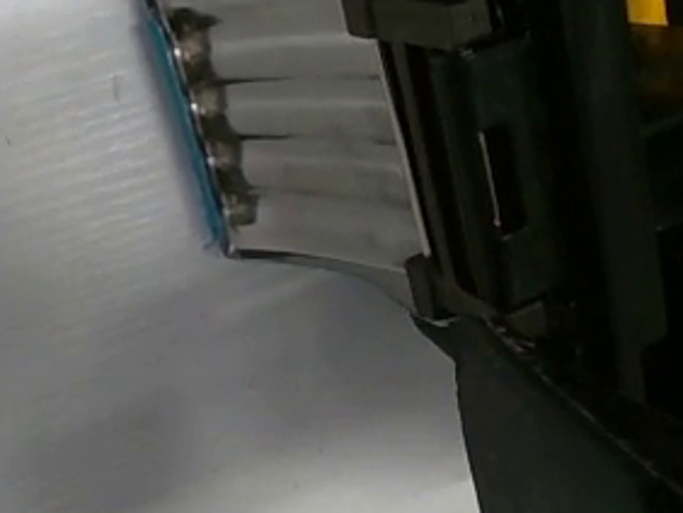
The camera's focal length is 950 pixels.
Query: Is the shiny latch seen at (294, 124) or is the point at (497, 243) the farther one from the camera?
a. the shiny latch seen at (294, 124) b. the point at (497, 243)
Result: a. the shiny latch seen at (294, 124)
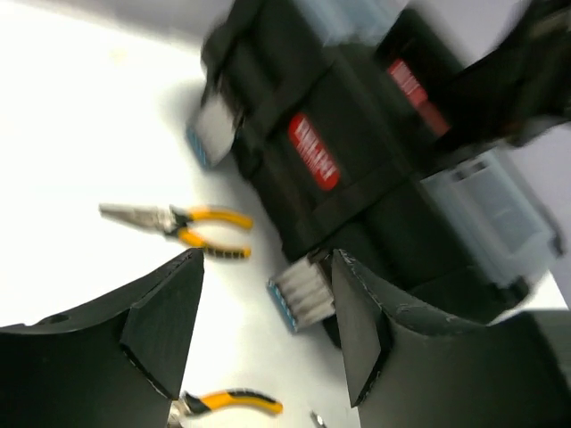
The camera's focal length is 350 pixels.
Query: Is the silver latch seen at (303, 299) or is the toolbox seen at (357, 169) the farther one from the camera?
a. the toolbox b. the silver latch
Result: b. the silver latch
